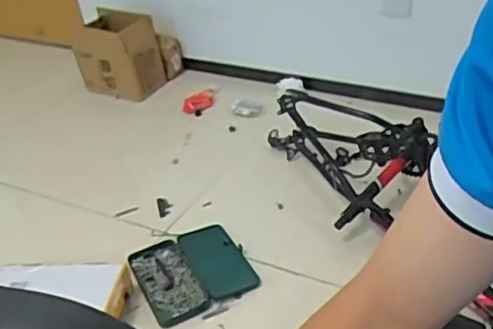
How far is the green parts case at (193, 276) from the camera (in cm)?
139.3
